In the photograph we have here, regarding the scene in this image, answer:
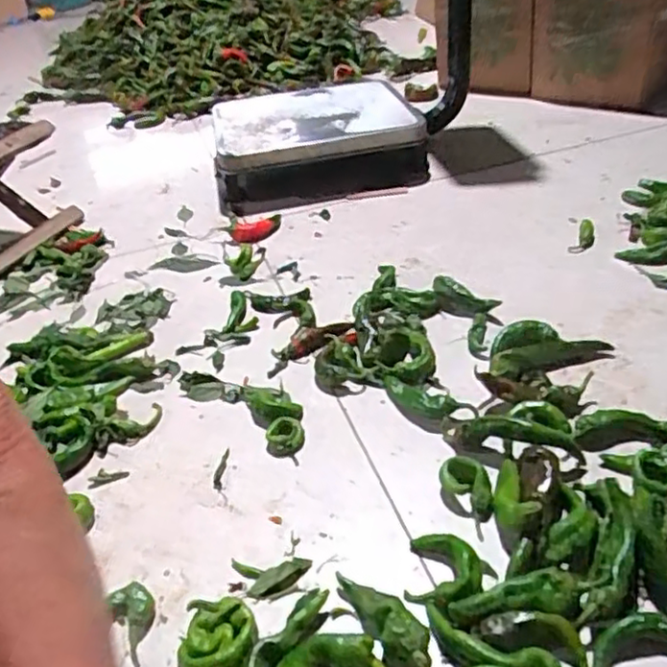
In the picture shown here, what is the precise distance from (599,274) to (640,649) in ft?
1.476

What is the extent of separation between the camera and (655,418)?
60.2cm

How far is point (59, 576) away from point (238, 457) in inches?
13.68

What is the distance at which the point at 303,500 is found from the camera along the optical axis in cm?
57.7

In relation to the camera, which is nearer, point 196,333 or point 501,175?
point 196,333

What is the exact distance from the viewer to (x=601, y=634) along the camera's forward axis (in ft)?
1.483

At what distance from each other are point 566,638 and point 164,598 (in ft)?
0.939

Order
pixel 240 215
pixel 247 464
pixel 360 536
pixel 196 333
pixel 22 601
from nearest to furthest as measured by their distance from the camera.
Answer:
pixel 22 601, pixel 360 536, pixel 247 464, pixel 196 333, pixel 240 215

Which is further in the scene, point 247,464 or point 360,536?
point 247,464

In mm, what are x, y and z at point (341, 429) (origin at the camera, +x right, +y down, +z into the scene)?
(7, 91, 644)

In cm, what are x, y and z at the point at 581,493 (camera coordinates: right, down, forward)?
(19.1, 12.3, 53.2)

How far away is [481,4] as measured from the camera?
4.246 feet

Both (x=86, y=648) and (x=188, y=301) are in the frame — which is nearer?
(x=86, y=648)

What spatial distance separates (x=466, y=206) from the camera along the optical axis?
0.949 m

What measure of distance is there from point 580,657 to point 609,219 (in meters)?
0.612

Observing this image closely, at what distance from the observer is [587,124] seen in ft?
3.781

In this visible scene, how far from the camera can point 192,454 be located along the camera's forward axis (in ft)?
2.080

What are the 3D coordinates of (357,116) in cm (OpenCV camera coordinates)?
(3.9, -35.7, 107.4)

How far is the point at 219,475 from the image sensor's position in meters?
0.609

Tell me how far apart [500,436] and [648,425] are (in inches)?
5.30

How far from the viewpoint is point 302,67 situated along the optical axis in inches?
59.34

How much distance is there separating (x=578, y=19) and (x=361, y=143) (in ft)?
1.607

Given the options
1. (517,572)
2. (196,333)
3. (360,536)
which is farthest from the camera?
(196,333)
